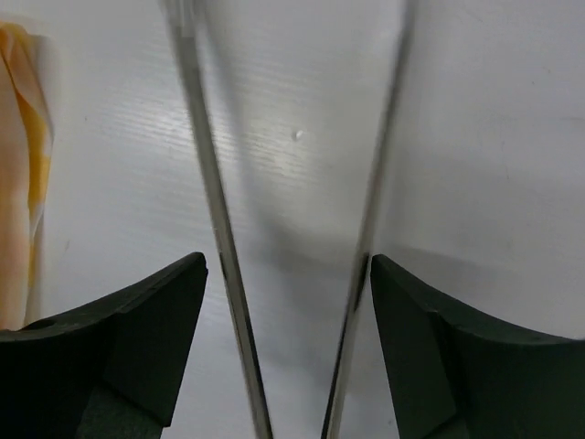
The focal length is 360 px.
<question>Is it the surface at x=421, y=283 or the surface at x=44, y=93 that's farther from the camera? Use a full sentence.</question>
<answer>Between the surface at x=421, y=283 and the surface at x=44, y=93, the greater distance from the camera belongs to the surface at x=44, y=93.</answer>
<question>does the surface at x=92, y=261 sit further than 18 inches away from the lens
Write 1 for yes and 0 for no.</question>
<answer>0</answer>
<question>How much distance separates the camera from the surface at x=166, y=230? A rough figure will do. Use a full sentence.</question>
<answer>The surface at x=166, y=230 appears at a camera distance of 8 inches.</answer>
